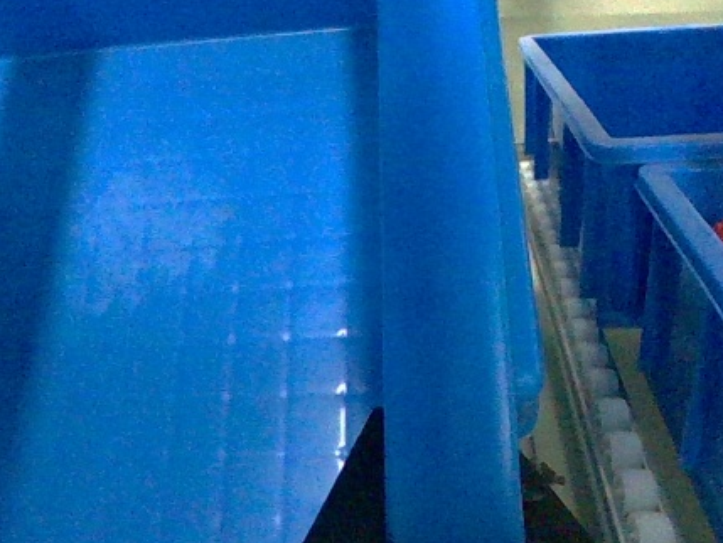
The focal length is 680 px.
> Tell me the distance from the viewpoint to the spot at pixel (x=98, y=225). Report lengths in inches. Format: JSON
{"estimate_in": 10.9}
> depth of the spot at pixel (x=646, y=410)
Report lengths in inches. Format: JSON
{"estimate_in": 20.0}
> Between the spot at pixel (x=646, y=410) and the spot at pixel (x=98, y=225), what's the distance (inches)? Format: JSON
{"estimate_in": 16.3}
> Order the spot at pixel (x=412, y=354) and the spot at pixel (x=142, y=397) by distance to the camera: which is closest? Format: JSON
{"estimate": "spot at pixel (x=412, y=354)"}
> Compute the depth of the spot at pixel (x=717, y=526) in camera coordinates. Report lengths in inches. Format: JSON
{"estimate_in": 15.7}
